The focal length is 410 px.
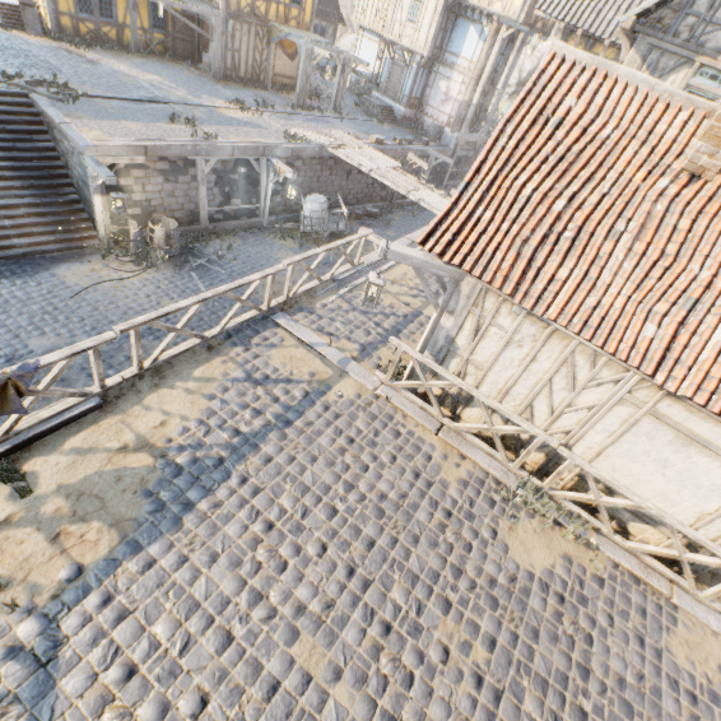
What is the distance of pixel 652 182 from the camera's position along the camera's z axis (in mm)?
6068

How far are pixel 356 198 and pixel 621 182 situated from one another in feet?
57.5

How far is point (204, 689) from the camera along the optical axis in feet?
14.3

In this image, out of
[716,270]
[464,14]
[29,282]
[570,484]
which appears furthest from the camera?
[464,14]

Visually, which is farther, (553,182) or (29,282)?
(29,282)

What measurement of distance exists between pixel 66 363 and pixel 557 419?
7447 millimetres

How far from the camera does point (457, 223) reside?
6574 mm

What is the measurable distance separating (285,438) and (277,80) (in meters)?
25.3

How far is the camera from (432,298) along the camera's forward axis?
7.04 metres

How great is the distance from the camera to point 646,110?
633 cm

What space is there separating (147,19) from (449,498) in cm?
2707

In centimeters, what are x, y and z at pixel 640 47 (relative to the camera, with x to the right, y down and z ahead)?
(722, -806, 1005)

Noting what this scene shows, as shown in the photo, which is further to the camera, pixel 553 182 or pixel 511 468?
pixel 511 468

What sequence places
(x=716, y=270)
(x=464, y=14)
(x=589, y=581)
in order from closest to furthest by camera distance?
(x=716, y=270) → (x=589, y=581) → (x=464, y=14)

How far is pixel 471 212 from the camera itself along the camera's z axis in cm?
658

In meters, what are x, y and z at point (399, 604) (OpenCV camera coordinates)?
(0.53, 3.23, 5.43)

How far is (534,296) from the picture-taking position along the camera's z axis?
241 inches

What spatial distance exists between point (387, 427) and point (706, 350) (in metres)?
5.01

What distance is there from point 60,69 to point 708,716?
25678mm

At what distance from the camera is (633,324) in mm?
5779

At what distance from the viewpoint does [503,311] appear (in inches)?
257

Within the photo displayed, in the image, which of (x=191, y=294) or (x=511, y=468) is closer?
(x=511, y=468)

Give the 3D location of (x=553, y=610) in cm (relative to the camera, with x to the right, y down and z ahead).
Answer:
(283, 366, 589)
